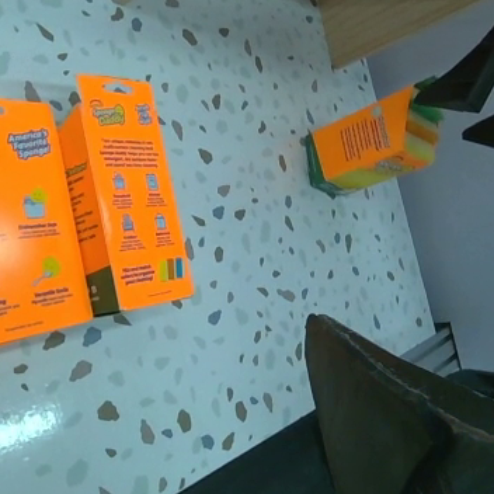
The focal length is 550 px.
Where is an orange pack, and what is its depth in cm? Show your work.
Position in the image: (114, 153)
Edge pixels: (99, 76), (144, 305)
Size in pixels = sqrt((144 - 99)^2 + (305 - 76)^2) = 233 px
True size ≈ 15.9 cm
Distance from the camera = focal length * true size / size in pixels = 550 * 15.9 / 233 = 37.5 cm
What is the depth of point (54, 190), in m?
0.36
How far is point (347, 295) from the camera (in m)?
0.66
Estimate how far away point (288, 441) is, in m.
0.53
